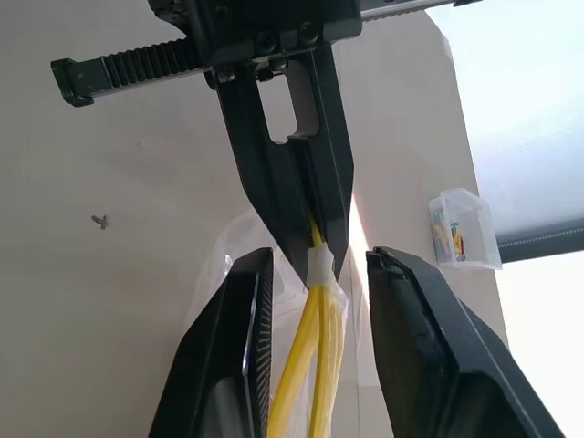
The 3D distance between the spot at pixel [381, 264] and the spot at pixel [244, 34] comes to 66 millimetres.
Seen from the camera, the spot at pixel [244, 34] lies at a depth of 88 millimetres.
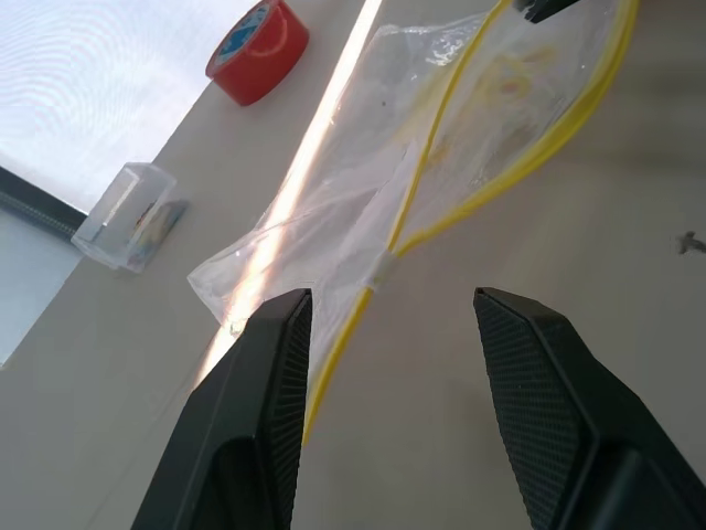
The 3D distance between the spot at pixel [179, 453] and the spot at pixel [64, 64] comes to 877 millimetres.
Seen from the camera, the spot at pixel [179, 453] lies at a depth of 60 millimetres.
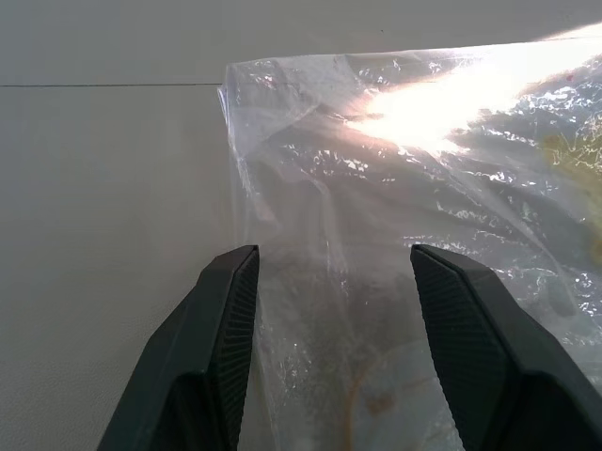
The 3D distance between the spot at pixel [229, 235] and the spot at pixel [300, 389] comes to 48 millimetres.
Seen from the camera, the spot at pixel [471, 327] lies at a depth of 68 millimetres.
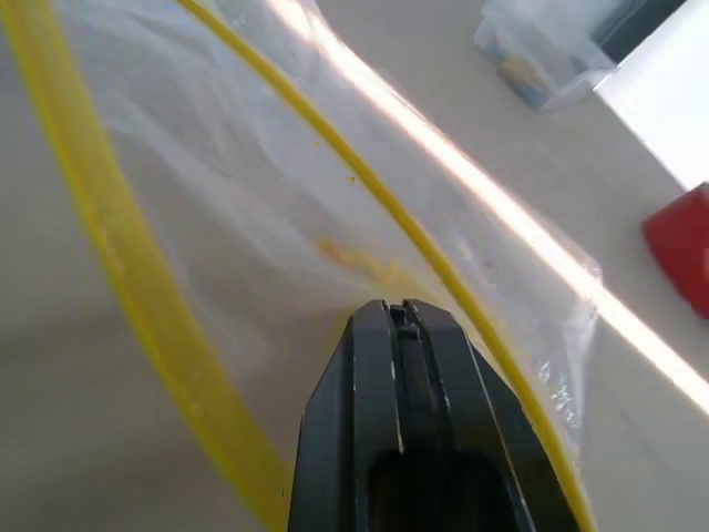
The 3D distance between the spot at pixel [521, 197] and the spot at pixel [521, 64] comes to 180 millimetres.
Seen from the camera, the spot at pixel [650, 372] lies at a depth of 234 millimetres.
